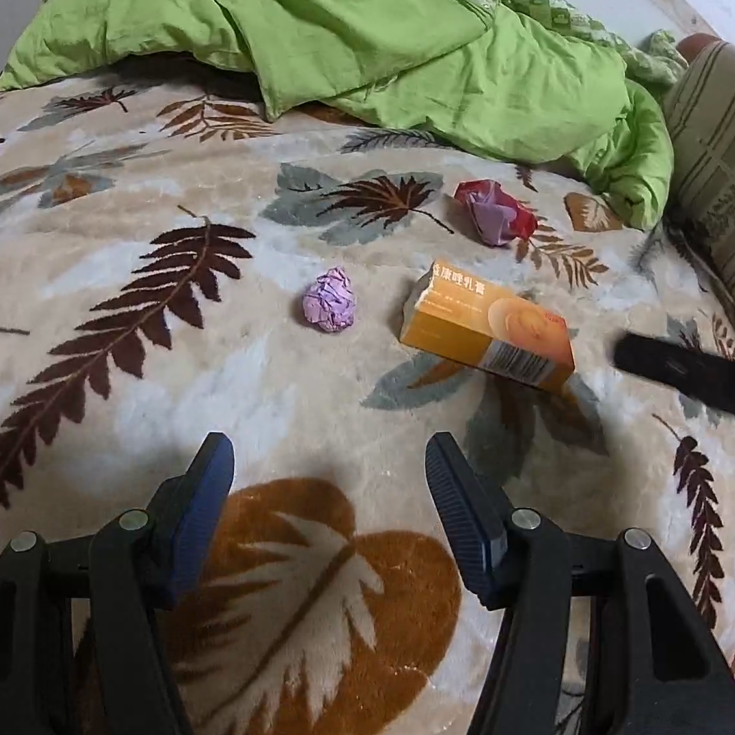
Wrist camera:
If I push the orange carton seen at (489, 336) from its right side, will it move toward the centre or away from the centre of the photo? Toward the centre
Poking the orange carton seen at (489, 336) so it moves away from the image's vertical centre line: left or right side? Left
